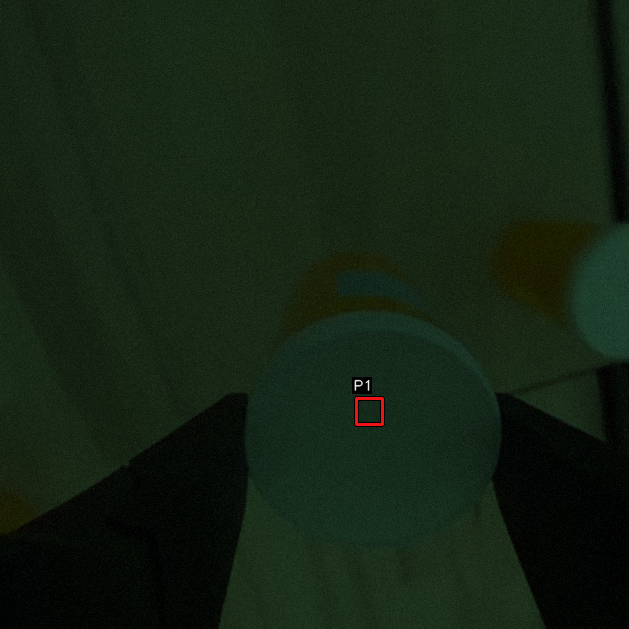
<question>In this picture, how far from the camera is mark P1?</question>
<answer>Approx. 9.4 cm</answer>
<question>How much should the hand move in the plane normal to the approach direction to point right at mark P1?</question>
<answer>Left 0.2 cm, then up 0.8 cm</answer>
